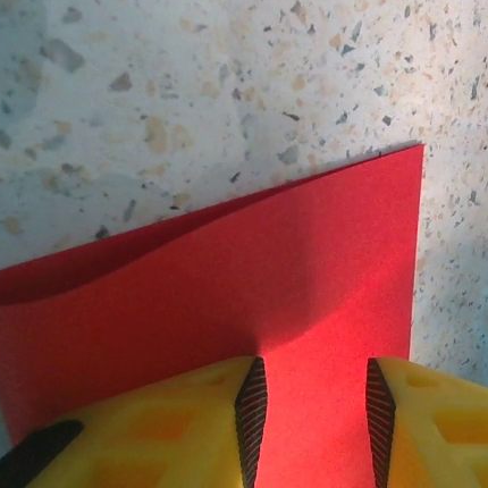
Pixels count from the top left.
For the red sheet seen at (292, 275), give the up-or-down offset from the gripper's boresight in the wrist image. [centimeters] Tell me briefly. Roughly 2.1 centimetres up.
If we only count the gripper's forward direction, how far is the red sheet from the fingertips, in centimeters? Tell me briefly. Something like 0.8 centimetres.
